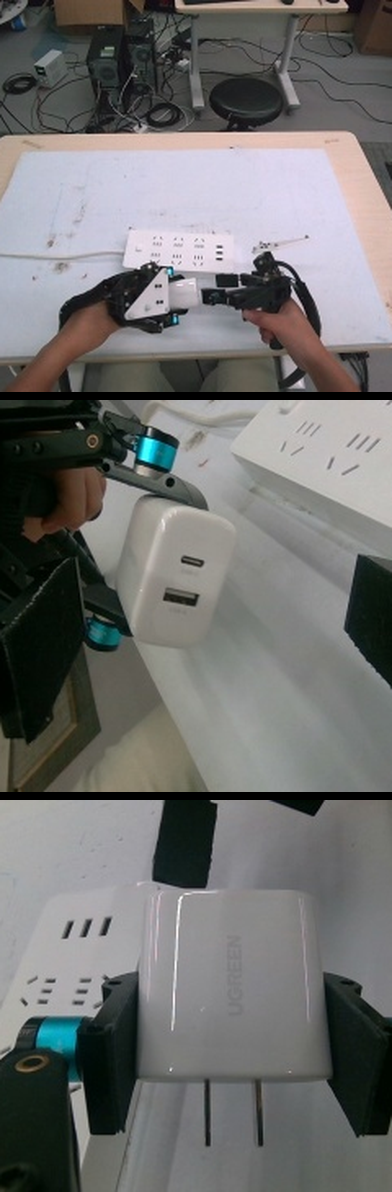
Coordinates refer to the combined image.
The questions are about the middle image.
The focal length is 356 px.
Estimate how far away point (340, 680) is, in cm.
14.9
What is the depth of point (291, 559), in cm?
20.0
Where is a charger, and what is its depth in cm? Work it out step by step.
Pixel: (177, 575)
Opposite edges: (150, 642), (191, 506)
Apparent span = √((191 − 150)² + (642 − 506)²) = 142 px
Actual span ≈ 4.7 cm
Distance = focal length × actual span ÷ apparent span = 356 × 4.7 ÷ 142 = 11.8 cm
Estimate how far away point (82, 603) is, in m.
0.111
